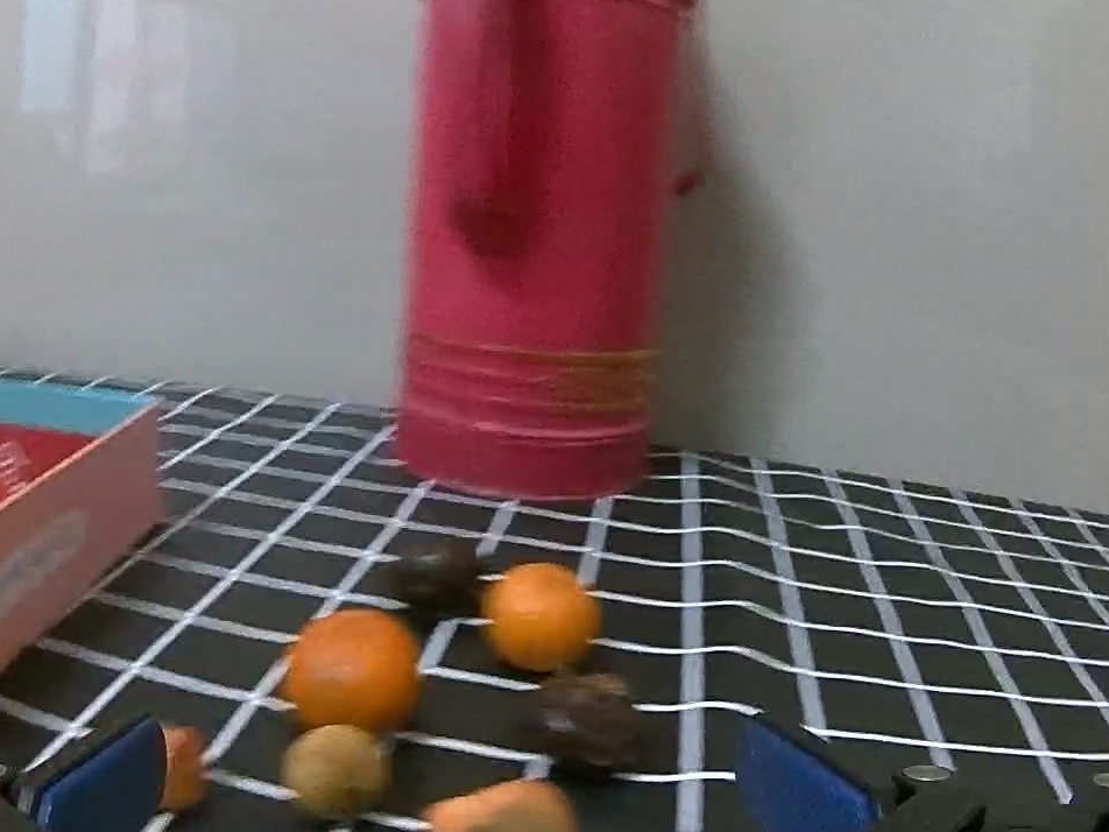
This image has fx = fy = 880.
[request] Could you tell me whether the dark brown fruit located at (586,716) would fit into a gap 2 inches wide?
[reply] Yep
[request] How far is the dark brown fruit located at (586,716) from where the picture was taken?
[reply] Approx. 9.5 inches
